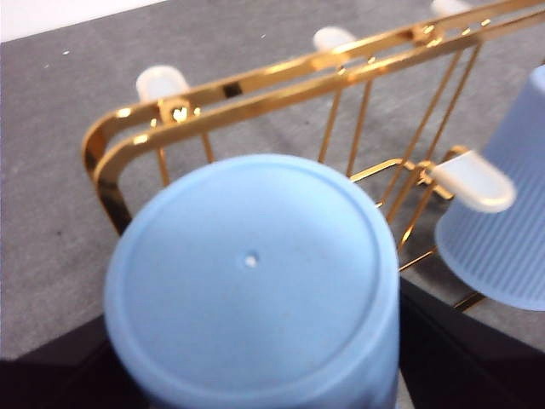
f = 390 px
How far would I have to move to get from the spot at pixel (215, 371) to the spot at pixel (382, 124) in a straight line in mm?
approximately 343 mm
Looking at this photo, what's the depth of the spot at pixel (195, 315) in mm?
approximately 74 mm
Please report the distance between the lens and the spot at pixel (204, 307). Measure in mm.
approximately 75 mm
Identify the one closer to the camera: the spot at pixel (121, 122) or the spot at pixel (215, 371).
the spot at pixel (215, 371)
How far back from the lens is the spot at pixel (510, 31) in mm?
approximately 151 mm
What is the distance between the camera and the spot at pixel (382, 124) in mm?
approximately 374 mm
